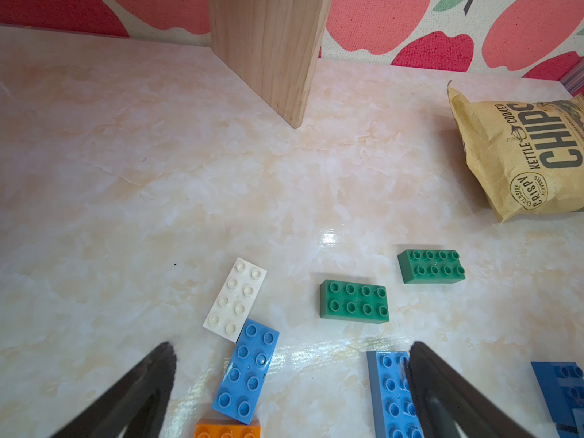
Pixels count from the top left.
Q1. With pixel x growing to the right, is the x of the blue brick near (559, 376) minus the x of the green brick near (354, 302) negative or positive?
A1. positive

Q2. Scanning the image from right to left, is the mid-blue brick near (245, 375) passed before the green brick near (354, 302)?
A2. no

Q3. To crop the blue brick near (559, 376) out of the photo while keeping the green brick near (354, 302), which edge should you trim from: top or bottom?
A3. bottom

Q4. Measured horizontally, which side edge of the photo is a longer distance from the blue brick near (559, 376): right or left?
A4. left

